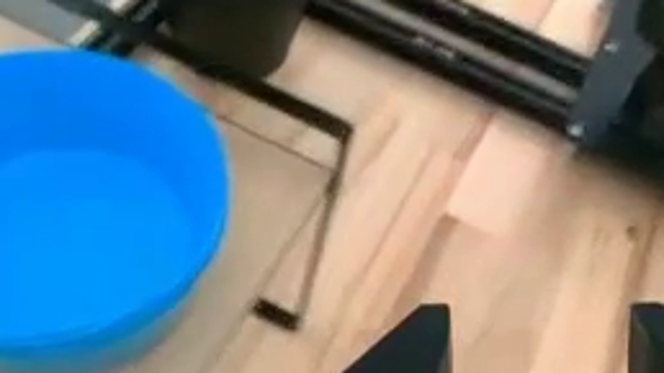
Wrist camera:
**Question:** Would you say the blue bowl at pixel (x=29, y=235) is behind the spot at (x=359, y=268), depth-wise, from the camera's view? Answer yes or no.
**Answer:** no

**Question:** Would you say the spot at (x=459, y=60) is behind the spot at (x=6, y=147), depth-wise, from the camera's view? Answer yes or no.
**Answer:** yes

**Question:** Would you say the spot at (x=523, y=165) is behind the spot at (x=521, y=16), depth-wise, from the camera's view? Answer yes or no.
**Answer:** no

